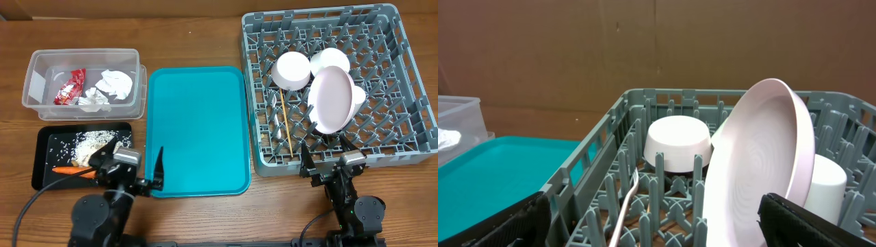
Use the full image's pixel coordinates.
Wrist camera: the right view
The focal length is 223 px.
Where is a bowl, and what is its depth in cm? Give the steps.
Location: (677, 140)
Edge pixels: (645, 144), (710, 144)
Span in pixels = 710 − 645 = 65 px
True span ≈ 10.1 cm
Distance = focal length × true span / span in pixels = 223 × 10.1 / 65 = 34.7 cm
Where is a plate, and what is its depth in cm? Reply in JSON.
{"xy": [759, 164], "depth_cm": 24.2}
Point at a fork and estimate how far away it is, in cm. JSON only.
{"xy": [624, 212], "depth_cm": 28.2}
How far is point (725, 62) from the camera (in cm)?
54.6
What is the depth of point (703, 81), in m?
0.58
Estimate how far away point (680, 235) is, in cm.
25.3
